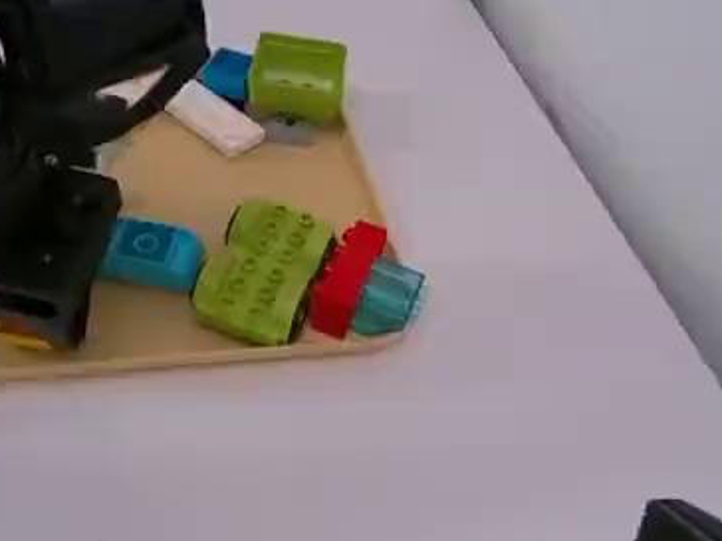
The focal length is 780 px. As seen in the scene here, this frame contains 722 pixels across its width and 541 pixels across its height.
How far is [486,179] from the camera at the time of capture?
565 mm

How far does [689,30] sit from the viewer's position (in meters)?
0.518

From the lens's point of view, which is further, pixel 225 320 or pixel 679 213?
pixel 679 213

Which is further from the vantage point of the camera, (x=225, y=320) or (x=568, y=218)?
(x=568, y=218)

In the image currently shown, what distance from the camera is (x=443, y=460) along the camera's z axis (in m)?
0.402

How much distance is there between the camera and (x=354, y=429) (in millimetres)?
404

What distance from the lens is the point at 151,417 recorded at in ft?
1.258

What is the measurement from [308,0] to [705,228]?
1.264 ft

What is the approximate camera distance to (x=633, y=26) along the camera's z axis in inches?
22.36

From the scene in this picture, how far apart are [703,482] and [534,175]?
0.790 feet

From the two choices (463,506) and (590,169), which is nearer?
(463,506)

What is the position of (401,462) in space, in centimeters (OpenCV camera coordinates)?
(1.9, 9.6, 39.6)

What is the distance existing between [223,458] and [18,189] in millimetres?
165

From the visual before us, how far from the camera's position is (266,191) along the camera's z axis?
50.8 centimetres

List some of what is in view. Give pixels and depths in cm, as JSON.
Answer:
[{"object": "red block", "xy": [350, 280], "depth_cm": 42.7}, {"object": "green block", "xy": [264, 272], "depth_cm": 43.2}]

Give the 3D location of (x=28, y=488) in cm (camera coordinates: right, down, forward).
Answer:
(-15.4, 10.2, 34.6)

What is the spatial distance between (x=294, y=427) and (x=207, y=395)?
0.048 metres

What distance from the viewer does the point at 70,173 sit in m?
0.338
